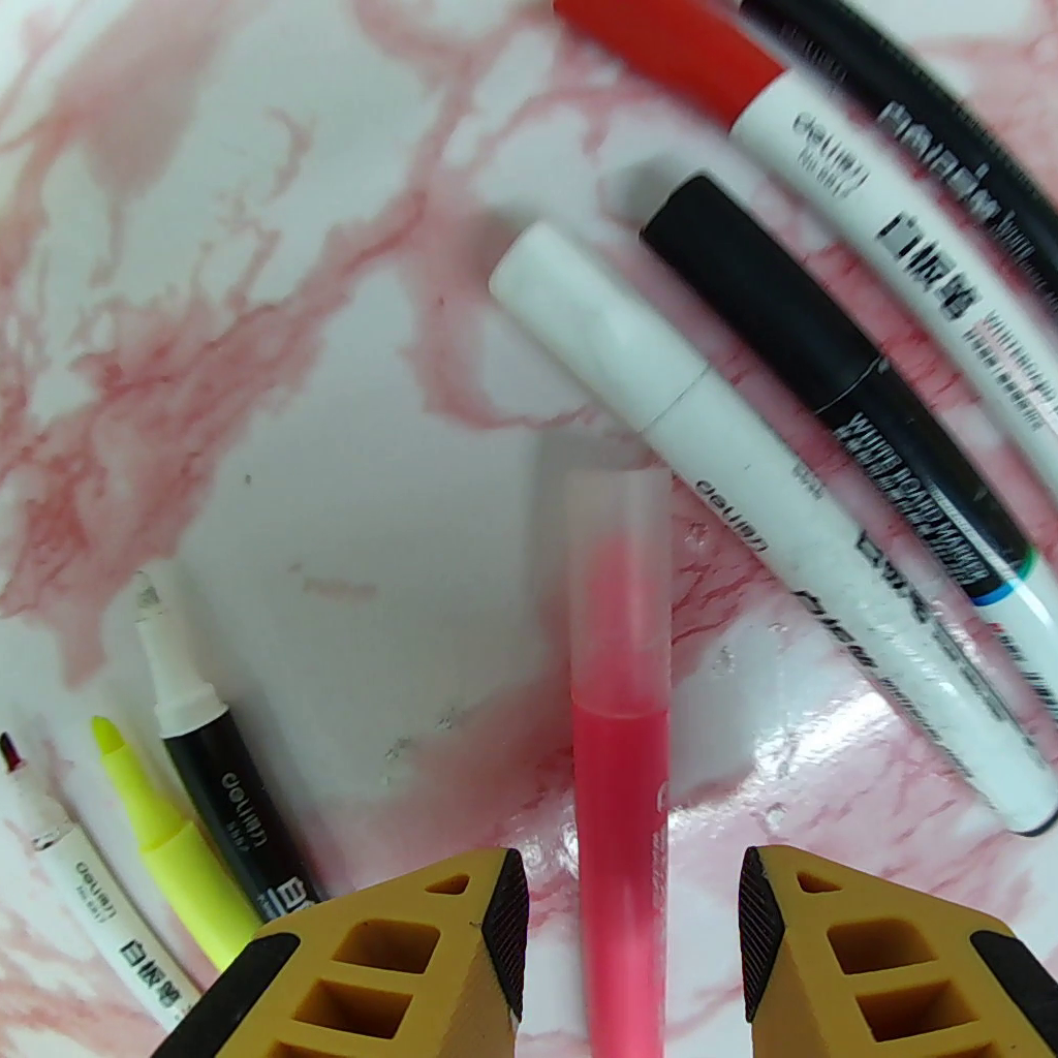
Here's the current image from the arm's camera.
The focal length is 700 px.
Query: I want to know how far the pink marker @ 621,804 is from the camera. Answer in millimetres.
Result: Approximately 103 mm.
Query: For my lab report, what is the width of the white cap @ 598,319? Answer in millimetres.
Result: Somewhere near 14 mm.
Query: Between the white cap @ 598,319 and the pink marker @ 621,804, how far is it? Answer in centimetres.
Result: approx 7 cm
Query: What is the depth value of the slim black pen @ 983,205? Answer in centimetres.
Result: It's 10 cm away.
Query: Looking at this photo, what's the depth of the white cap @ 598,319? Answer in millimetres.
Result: Estimated at 92 mm.
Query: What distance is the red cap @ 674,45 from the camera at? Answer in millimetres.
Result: I'd say 88 mm.
